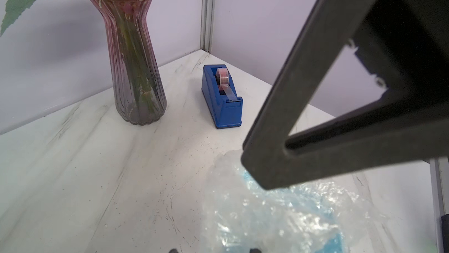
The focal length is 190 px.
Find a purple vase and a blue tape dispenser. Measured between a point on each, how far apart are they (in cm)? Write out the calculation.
Purple vase: at (122, 7), depth ≈ 25.6 cm
Blue tape dispenser: at (224, 104), depth ≈ 38.4 cm
Offset across the image ≈ 17.1 cm
Depth offset = 38.4 - 25.6 = 12.8 cm
Total distance = sqrt(offset across the image^2 + depth offset^2) = sqrt(17.1^2 + 12.8^2) = 21.4 cm
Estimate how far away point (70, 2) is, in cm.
34.5
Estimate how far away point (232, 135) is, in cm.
41.5
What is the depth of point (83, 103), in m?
0.419
